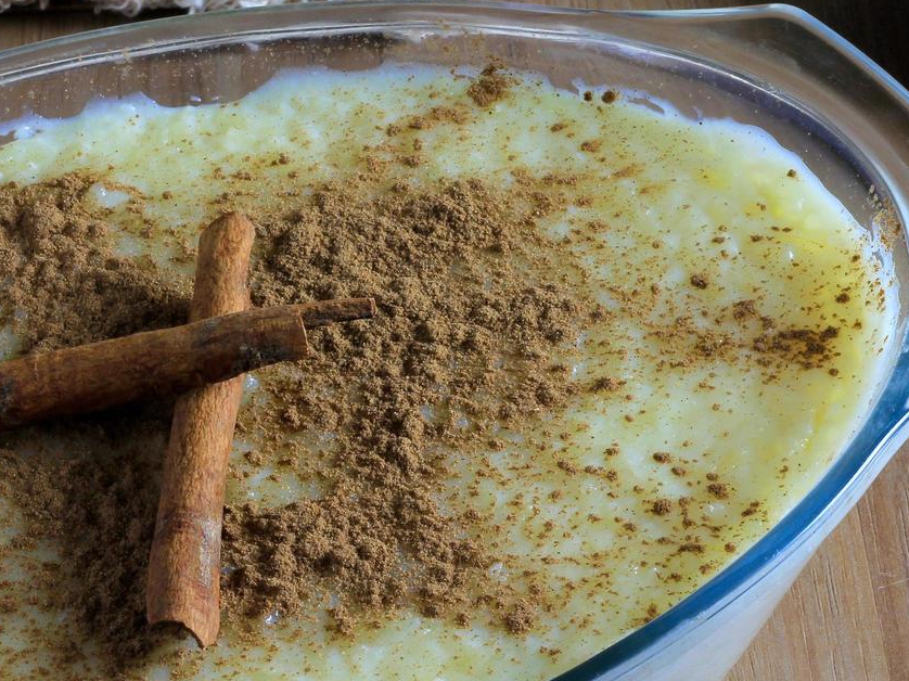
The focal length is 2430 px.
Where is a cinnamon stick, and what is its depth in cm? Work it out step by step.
Location: (199, 454)
Edge pixels: (180, 624), (231, 213)
Apparent size = sqrt((231 - 180)**2 + (624 - 213)**2) = 414 px
Actual size ~ 6.9 cm
Distance from the camera = focal length * actual size / apparent size = 2430 * 6.9 / 414 = 40.5 cm
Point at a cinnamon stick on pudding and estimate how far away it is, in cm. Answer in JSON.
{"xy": [127, 370], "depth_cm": 41.9}
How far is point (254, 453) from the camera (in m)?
0.43
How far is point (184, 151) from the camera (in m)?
0.47
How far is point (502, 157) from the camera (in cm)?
47.5
